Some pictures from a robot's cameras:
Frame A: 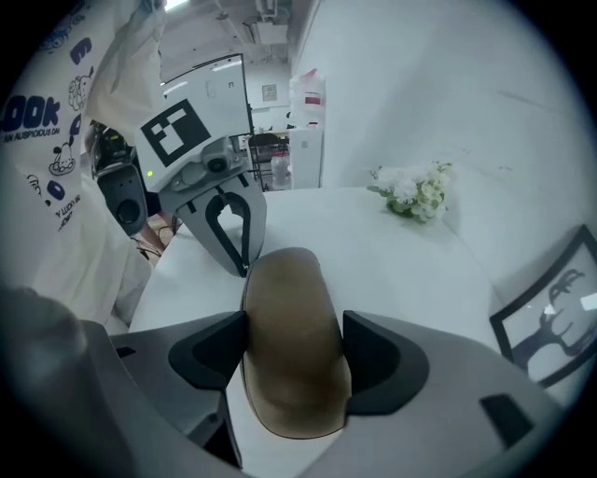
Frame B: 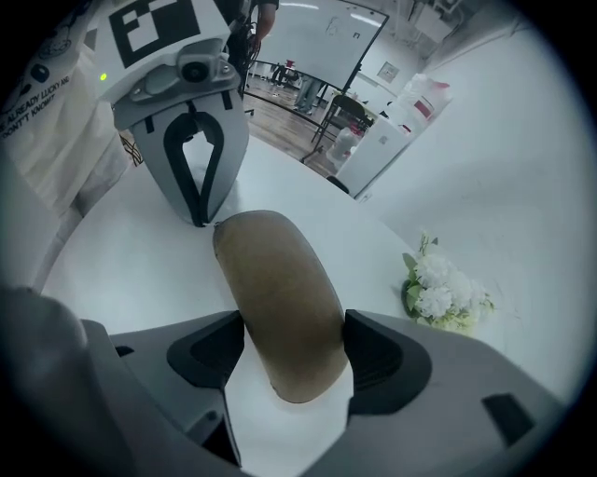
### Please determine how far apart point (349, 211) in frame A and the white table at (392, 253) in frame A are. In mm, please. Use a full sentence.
The straight-line distance between point (349, 211) in frame A and the white table at (392, 253) in frame A is 122 mm.

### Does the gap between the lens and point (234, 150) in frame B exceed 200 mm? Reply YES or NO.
NO

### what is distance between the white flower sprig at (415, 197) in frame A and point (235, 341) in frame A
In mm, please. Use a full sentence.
The distance from the white flower sprig at (415, 197) in frame A to point (235, 341) in frame A is 308 mm.

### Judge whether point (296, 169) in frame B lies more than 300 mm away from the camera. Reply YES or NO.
NO

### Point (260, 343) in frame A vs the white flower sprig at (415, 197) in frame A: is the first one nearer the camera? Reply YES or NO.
YES

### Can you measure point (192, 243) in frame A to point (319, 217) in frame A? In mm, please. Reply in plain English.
Straight-line distance, point (192, 243) in frame A to point (319, 217) in frame A: 252 mm.

